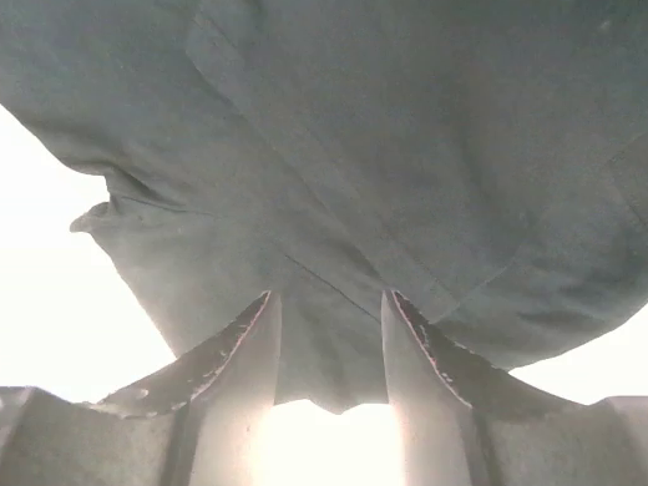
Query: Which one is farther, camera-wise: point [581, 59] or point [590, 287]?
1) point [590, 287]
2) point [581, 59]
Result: 1
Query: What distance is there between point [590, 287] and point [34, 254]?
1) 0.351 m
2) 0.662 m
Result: 1
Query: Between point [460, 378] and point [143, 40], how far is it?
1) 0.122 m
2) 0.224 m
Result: 2
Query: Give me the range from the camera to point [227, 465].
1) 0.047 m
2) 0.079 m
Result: 2
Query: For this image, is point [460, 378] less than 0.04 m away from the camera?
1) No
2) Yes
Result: 1
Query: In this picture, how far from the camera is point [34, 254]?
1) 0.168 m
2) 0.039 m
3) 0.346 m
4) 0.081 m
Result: 3
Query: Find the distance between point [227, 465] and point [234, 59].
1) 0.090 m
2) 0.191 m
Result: 2
